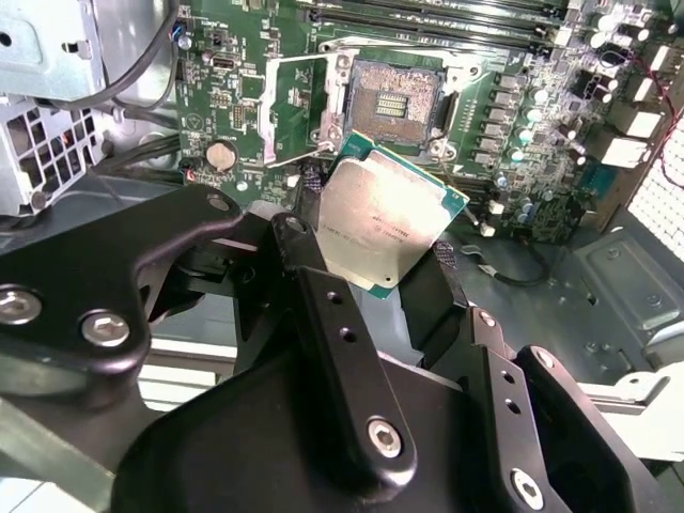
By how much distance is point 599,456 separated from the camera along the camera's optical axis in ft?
0.29

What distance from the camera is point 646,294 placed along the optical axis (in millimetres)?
234

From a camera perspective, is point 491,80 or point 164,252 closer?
point 164,252

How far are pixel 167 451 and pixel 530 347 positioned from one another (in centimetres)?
9.6

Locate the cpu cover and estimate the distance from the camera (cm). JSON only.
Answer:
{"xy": [297, 107], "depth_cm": 28.3}

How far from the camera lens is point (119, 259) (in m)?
0.07

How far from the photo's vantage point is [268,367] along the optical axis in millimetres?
74

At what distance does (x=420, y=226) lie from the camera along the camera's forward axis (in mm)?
144

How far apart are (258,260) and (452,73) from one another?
213 millimetres

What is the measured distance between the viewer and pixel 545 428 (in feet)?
0.34

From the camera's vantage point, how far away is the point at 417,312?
14.2cm

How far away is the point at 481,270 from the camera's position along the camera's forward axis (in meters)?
0.31

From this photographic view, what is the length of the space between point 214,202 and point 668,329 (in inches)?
9.03

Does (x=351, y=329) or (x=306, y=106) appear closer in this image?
(x=351, y=329)

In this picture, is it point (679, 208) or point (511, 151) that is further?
point (511, 151)

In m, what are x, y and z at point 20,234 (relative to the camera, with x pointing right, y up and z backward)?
(-0.201, 0.012, -0.263)

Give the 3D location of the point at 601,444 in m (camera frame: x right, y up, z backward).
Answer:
(0.056, -0.041, -0.090)

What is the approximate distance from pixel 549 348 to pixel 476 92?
167 mm
